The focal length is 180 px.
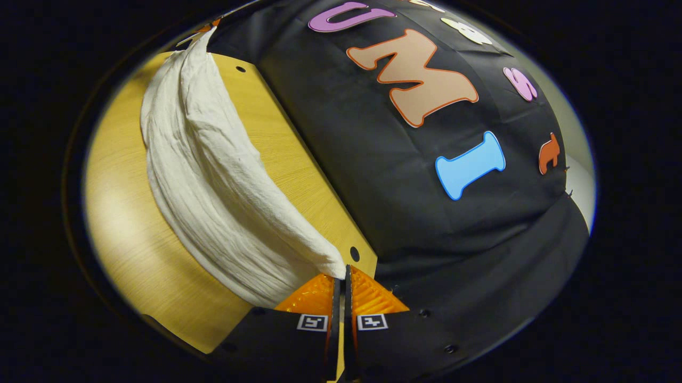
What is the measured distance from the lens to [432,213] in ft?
1.571

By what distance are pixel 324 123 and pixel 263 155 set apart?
0.208 metres

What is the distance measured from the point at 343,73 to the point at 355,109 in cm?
13.0

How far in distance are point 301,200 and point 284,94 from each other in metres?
0.399

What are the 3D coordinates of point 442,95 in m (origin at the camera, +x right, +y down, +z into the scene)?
(0.262, -0.296, 0.309)

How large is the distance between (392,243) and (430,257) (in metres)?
0.203

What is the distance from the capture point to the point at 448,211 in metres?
0.463

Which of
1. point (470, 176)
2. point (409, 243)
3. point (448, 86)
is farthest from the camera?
point (409, 243)

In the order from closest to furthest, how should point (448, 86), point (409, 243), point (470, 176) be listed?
point (448, 86) → point (470, 176) → point (409, 243)

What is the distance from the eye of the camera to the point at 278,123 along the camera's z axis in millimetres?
437

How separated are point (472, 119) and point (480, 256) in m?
0.643

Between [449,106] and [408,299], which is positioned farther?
[408,299]

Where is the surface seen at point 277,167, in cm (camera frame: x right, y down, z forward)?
(-14.9, -7.3, 36.8)

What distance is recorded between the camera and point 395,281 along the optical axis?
666 millimetres

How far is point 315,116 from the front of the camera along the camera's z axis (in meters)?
0.440

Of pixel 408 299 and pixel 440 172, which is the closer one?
pixel 440 172

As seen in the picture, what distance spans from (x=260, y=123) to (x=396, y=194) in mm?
437

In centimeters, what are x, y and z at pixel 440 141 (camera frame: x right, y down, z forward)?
(26.4, -16.4, 37.7)

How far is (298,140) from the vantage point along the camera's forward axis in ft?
1.622

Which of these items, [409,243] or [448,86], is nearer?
[448,86]

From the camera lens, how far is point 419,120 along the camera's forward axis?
0.366 m

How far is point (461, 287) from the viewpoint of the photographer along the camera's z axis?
1.584 feet

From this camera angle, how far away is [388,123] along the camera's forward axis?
1.295ft
